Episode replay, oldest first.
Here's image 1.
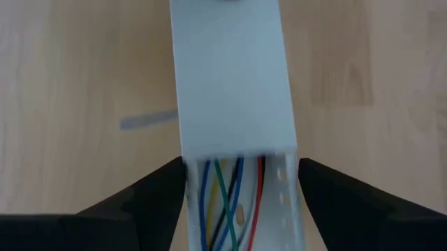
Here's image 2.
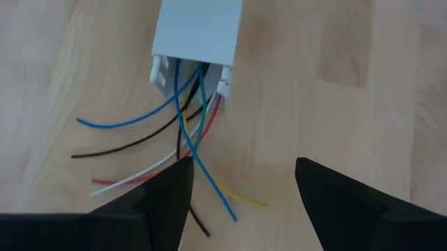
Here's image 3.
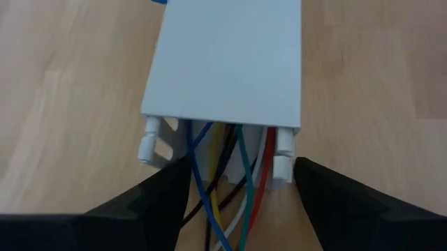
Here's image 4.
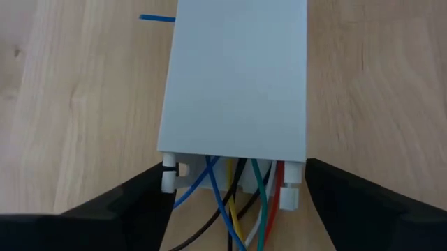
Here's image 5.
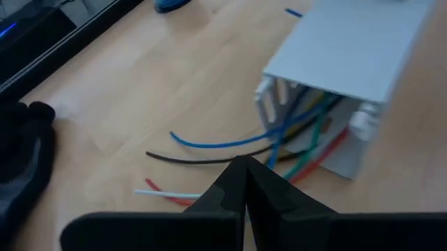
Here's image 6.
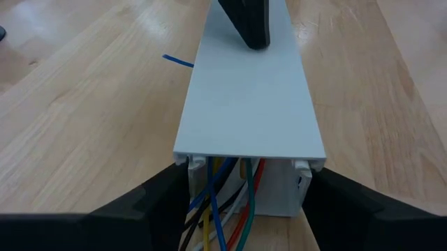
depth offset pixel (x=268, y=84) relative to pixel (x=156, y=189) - 3.0 cm
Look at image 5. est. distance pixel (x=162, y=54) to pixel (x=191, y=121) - 10.8 cm
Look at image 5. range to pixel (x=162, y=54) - 24.0 cm
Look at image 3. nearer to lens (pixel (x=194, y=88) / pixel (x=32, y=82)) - pixel (x=194, y=88)
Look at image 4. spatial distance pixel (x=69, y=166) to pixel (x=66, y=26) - 10.5 cm
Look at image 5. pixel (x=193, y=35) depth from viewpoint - 24.2 cm
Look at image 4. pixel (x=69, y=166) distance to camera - 14.1 cm
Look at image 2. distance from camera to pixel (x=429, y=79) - 19.1 cm
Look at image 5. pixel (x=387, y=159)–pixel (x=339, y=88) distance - 5.1 cm
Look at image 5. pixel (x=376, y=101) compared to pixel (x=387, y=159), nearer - pixel (x=376, y=101)
